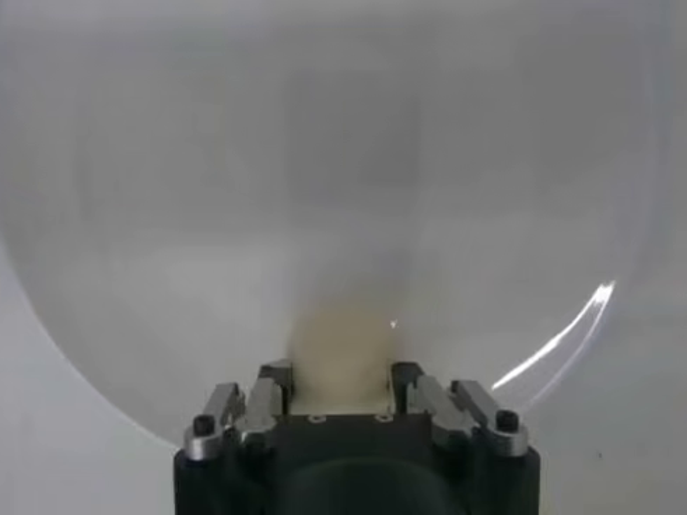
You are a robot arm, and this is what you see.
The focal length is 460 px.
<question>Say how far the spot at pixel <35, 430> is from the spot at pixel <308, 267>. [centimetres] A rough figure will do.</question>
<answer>17 cm.</answer>
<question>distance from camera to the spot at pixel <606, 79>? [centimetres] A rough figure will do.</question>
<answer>23 cm.</answer>
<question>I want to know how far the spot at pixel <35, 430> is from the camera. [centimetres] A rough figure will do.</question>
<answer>23 cm.</answer>
